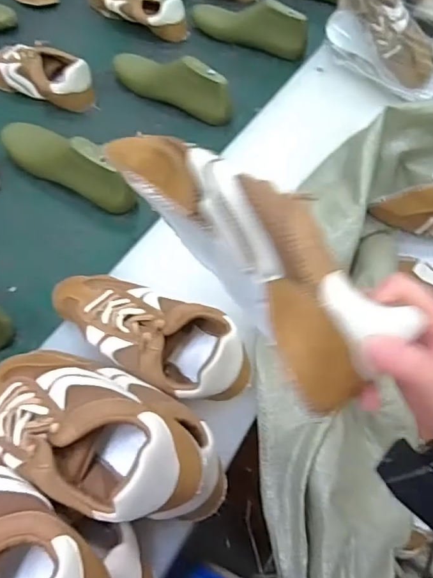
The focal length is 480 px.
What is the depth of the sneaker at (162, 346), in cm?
51.5
